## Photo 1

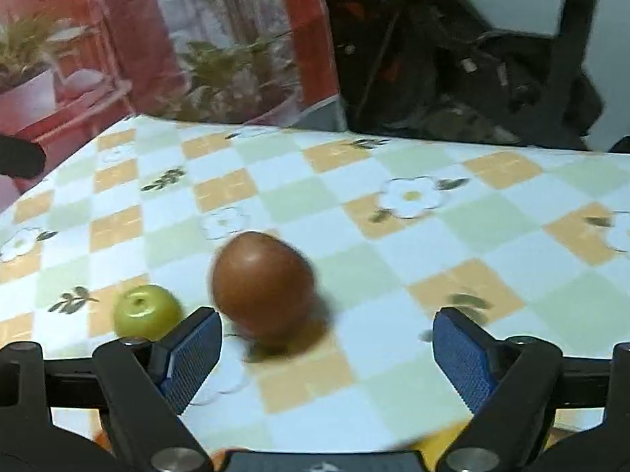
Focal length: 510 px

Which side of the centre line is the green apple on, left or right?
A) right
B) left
B
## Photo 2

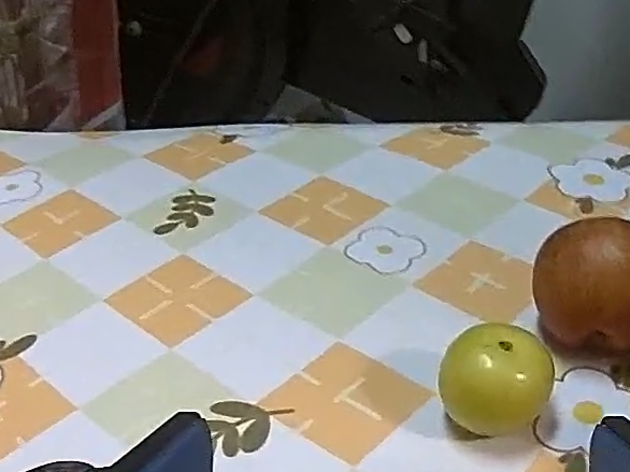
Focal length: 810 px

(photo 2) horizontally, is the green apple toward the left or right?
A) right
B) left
A
